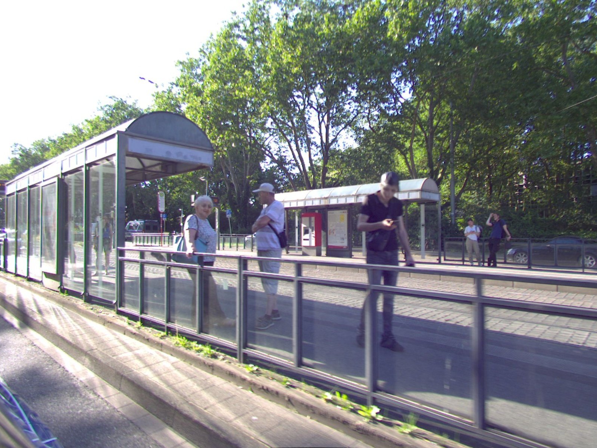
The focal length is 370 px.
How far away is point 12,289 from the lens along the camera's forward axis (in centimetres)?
866

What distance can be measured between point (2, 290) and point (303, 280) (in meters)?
7.37

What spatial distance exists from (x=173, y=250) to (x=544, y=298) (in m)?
7.92

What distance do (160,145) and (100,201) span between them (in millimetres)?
1279

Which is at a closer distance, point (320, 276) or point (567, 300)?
point (567, 300)

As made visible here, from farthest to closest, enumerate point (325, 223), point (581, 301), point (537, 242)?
1. point (325, 223)
2. point (537, 242)
3. point (581, 301)

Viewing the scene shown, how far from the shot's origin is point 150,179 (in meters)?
8.42

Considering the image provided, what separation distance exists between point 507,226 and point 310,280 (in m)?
18.2

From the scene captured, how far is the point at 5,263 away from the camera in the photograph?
444 inches

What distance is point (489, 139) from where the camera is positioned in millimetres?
30954

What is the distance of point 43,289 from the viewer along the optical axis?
7974mm

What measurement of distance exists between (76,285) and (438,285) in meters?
8.93

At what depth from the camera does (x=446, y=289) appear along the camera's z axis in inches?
366

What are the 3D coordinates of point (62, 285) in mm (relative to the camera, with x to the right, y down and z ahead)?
(-4605, 1168, 7488)

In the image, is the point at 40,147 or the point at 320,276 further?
the point at 40,147

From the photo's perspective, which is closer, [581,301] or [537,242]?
[581,301]

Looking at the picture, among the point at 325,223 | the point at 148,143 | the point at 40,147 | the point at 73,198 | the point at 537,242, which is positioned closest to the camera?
the point at 148,143

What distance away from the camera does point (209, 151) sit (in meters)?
6.68

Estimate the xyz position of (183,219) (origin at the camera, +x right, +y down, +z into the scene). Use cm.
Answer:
(-134, -5, 444)

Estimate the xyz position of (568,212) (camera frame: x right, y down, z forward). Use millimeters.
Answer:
(17399, -680, 23219)

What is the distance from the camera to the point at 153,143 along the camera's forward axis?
596cm

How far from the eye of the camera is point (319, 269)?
1434cm

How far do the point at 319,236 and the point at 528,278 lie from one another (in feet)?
31.4
